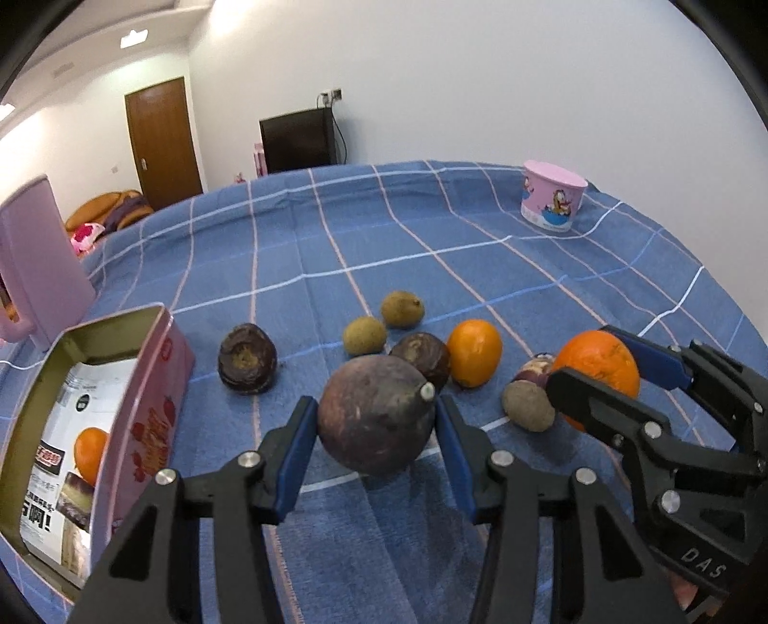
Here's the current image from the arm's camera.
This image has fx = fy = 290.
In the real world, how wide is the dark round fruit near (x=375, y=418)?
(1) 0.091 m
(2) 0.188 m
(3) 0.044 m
3
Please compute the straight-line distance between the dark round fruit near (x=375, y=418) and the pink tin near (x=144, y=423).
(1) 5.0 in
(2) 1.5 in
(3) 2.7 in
1
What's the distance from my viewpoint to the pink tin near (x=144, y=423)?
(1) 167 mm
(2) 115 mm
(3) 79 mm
2
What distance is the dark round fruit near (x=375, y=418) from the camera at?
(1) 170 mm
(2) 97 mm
2
